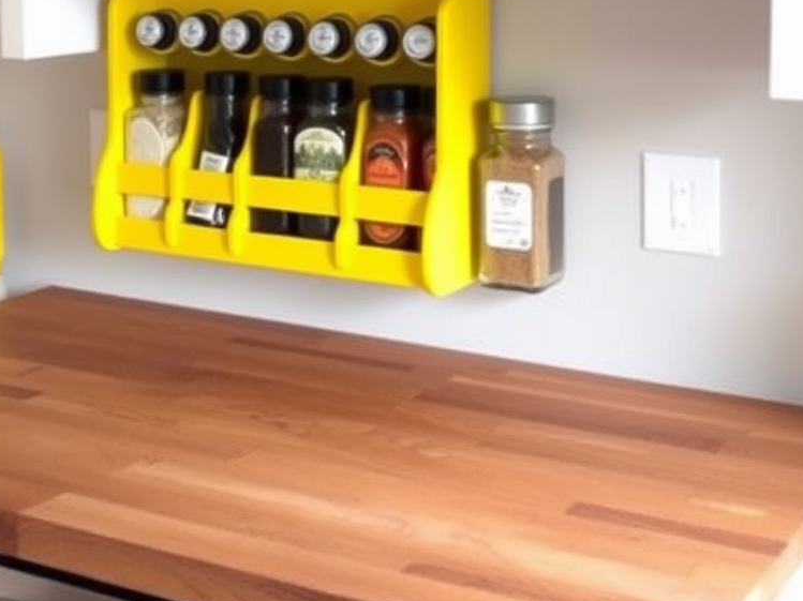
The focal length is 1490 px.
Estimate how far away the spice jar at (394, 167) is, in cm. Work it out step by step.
Edges: (392, 85), (390, 249)
Real size: about 18.7 cm
Apparent size = sqrt((392 - 390)^2 + (249 - 85)^2) = 164 px
Depth = focal length * real size / apparent size = 1490 * 18.7 / 164 = 169.9 cm
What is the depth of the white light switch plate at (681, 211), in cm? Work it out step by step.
Edges: (681, 155), (681, 255)
Real size: about 11.0 cm
Apparent size = 255 - 155 = 100 px
Depth = focal length * real size / apparent size = 1490 * 11.0 / 100 = 163.9 cm
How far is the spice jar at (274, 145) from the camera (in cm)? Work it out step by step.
Edges: (278, 74), (273, 235)
Real size: about 19.2 cm
Apparent size = sqrt((278 - 273)^2 + (235 - 74)^2) = 161 px
Depth = focal length * real size / apparent size = 1490 * 19.2 / 161 = 177.7 cm
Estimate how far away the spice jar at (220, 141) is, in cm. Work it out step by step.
Edges: (230, 71), (207, 227)
Real size: about 19.4 cm
Apparent size = sqrt((230 - 207)^2 + (227 - 71)^2) = 158 px
Depth = focal length * real size / apparent size = 1490 * 19.4 / 158 = 182.9 cm
